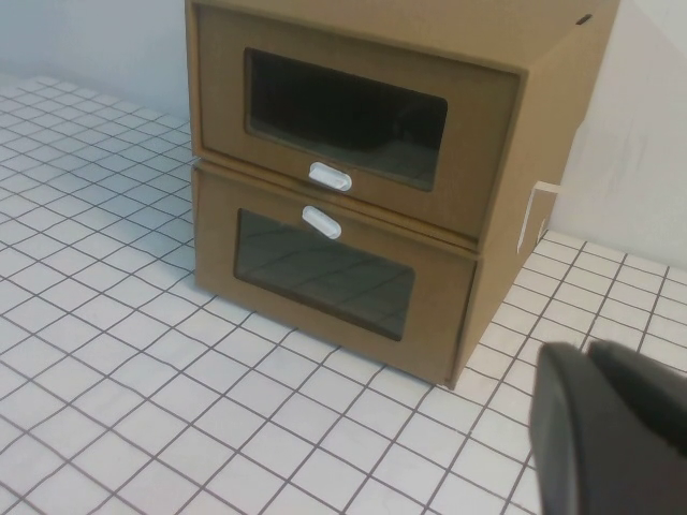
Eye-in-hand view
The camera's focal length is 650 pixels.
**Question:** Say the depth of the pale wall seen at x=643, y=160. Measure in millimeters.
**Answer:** 757 mm

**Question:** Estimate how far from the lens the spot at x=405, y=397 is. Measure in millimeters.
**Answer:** 570 mm

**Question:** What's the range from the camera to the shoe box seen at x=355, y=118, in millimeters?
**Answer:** 511 mm

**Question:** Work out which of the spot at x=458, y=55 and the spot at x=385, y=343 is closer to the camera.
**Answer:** the spot at x=458, y=55

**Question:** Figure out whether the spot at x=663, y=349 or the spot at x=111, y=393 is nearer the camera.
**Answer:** the spot at x=111, y=393

